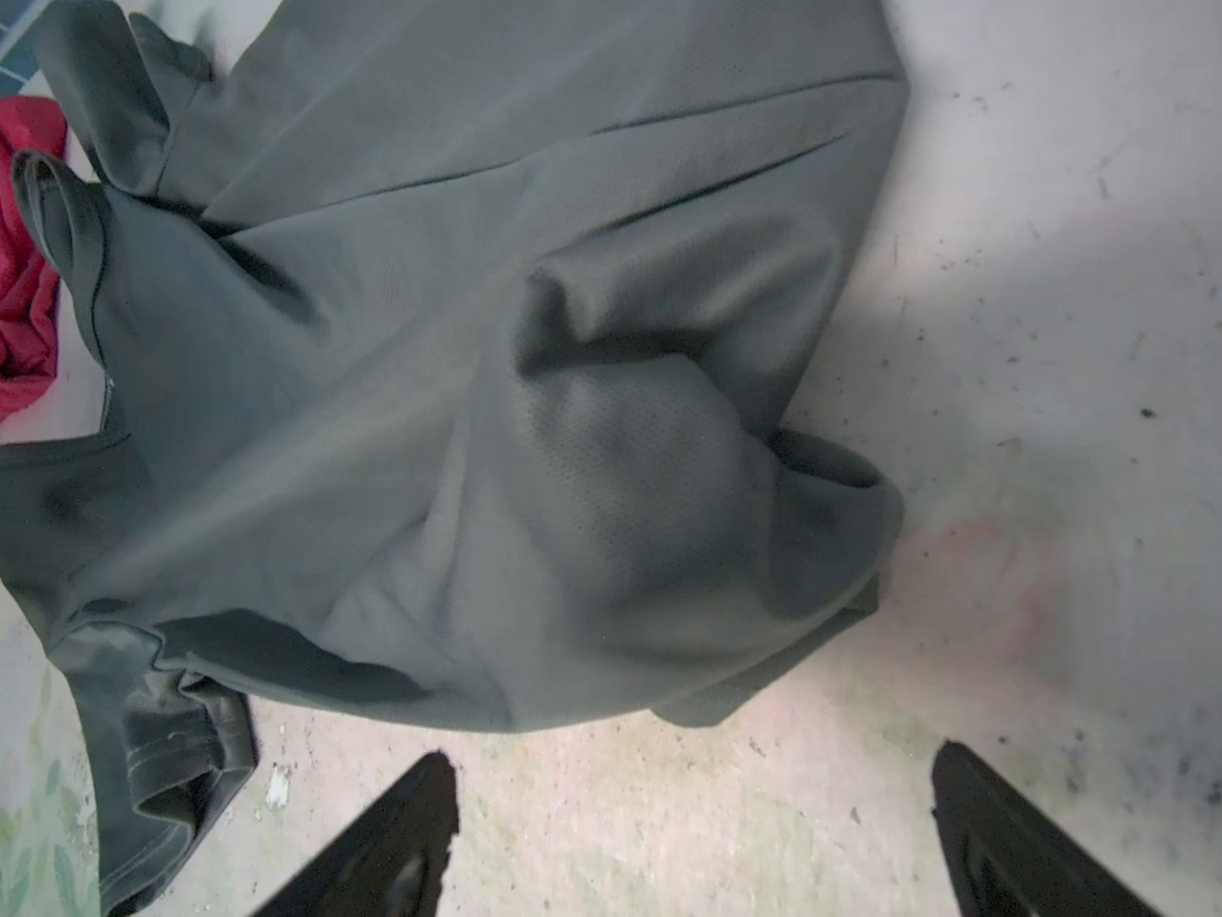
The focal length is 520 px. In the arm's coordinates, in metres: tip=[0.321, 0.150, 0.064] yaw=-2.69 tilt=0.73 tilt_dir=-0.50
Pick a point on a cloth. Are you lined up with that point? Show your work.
Cloth: pixel (453, 265)
Going straight down, the gripper lands at: (764, 698)
Gap right in the picture ~ -0.117 m
Gap up in the picture ~ 0.135 m
Picture right, in the arm's axes = (cos(yaw), sin(yaw)) = (cos(-2.69), sin(-2.69)) = (-0.900, -0.436)
Picture up, in the arm's axes = (-sin(yaw), cos(yaw)) = (0.436, -0.900)
Move = gap right * picture right + gap up * picture up = -0.117 * (-0.900, -0.436) + 0.135 * (0.436, -0.900) = (0.164, -0.070) m
Target = tip + move = (0.321, 0.150) + (0.164, -0.070) = (0.485, 0.080) m
Length of the move = sqrt(0.164**2 + (-0.070)**2) = 0.178 m
Lined up (within 0.02 m)? 0.178 >= 0.02, so no
